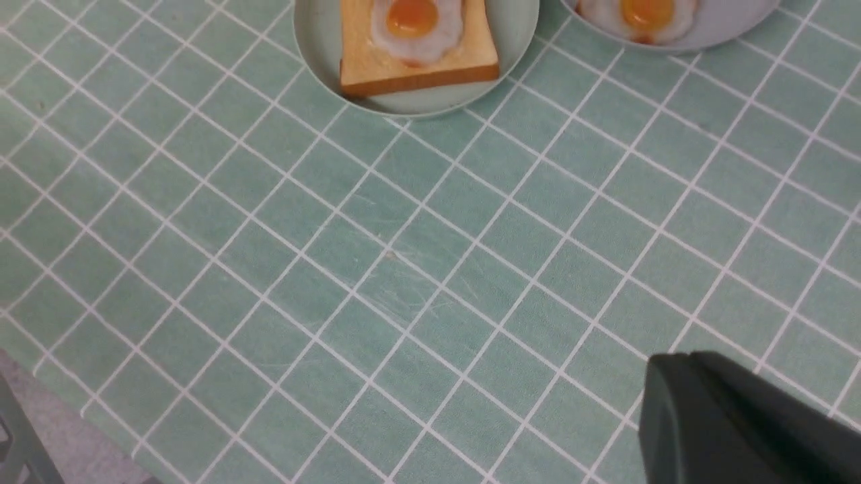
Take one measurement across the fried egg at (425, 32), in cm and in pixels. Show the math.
True size ~ 6.9 cm
Edge pixels: (370, 32), (462, 32)
Size in pixels = 462 - 370 = 92 px
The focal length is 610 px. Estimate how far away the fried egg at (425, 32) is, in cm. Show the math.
Distance = focal length * true size / size in pixels = 610 * 6.9 / 92 = 45.8 cm
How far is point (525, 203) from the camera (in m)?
0.433
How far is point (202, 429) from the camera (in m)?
0.404
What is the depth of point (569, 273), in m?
0.414
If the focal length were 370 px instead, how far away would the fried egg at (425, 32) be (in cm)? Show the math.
Distance = focal length * true size / size in pixels = 370 * 6.9 / 92 = 27.8 cm
